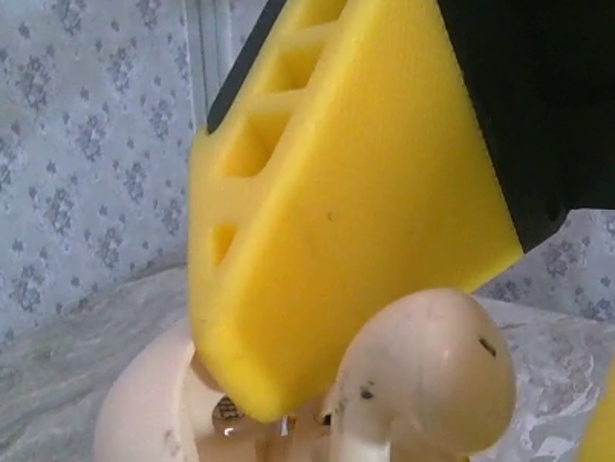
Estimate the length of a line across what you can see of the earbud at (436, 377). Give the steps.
Real size ≈ 2.1 cm
Opposite edges: (329, 445), (502, 336)
Apparent size = √((502 − 329)² + (445 − 336)²) = 204 px
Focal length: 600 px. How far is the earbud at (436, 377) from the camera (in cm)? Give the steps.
Distance from the camera = focal length × real size ÷ apparent size = 600 × 2.1 ÷ 204 = 6.2 cm
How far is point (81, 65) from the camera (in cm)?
62.3
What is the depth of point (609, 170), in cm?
11.2
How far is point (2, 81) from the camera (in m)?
0.55
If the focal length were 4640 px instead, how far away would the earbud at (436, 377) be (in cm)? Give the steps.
Distance from the camera = focal length × real size ÷ apparent size = 4640 × 2.1 ÷ 204 = 47.8 cm
